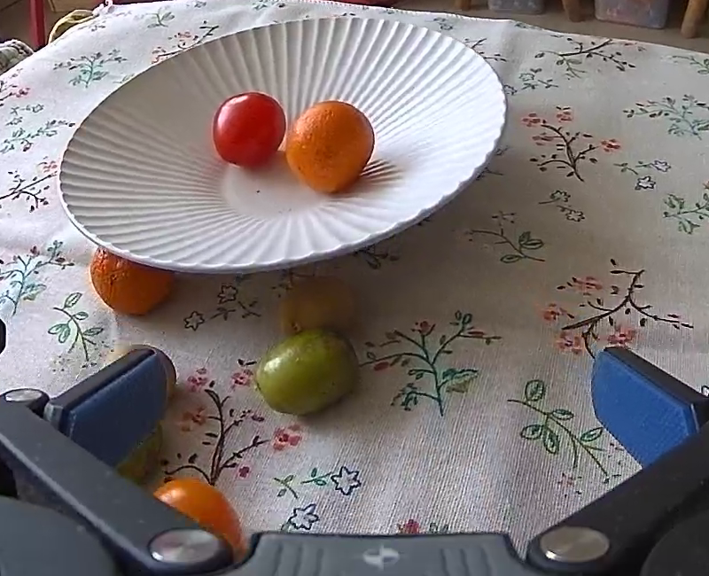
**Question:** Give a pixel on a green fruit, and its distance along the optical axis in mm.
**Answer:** (307, 371), 214mm

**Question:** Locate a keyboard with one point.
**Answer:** not visible

